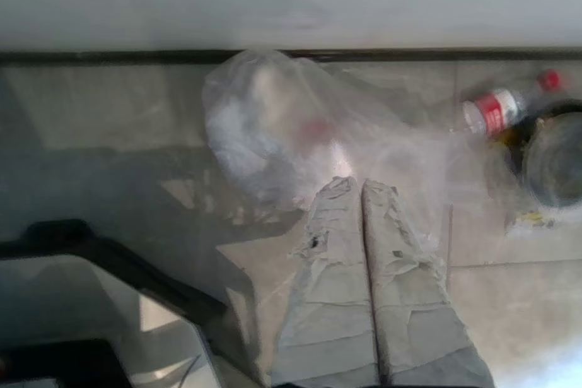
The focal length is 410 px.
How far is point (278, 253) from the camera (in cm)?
70.8
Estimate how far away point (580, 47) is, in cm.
67.5
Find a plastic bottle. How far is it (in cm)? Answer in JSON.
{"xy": [494, 111], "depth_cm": 65.1}
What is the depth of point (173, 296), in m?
0.524
